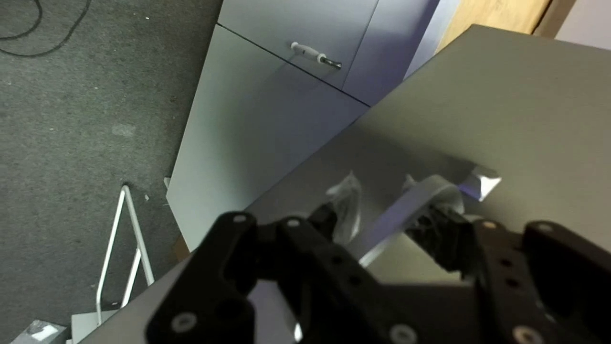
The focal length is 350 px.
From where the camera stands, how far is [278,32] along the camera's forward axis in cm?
69.2

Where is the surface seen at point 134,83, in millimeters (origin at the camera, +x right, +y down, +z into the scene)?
(-565, -291, 1140)

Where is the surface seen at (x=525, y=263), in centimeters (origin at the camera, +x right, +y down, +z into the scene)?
(6.0, 2.5, 9.6)

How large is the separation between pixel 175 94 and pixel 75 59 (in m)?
0.300

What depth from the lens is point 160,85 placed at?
1178 millimetres

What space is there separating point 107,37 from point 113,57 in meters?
0.060

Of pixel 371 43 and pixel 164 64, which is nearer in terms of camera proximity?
pixel 371 43

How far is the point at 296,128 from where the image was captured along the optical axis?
0.642 metres

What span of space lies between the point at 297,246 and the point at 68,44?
1195 millimetres

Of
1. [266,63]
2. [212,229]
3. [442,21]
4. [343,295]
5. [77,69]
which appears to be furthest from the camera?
[77,69]

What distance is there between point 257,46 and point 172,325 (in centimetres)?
75.9

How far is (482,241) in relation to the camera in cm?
11.5

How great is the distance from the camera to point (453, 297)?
0.300 ft

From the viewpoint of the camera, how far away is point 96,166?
1.215 m

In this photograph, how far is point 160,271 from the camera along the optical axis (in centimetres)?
157.9

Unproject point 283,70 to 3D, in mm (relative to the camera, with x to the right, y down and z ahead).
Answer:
(-48, -199, 677)

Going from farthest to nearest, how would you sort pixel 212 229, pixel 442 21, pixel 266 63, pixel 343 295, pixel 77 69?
pixel 77 69
pixel 266 63
pixel 442 21
pixel 212 229
pixel 343 295

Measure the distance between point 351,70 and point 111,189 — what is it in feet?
3.657

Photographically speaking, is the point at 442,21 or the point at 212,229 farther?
the point at 442,21

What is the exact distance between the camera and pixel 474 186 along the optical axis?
0.591 feet

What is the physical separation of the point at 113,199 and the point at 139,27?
0.630 meters

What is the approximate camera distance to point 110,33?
104.0cm

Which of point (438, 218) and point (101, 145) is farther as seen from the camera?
point (101, 145)
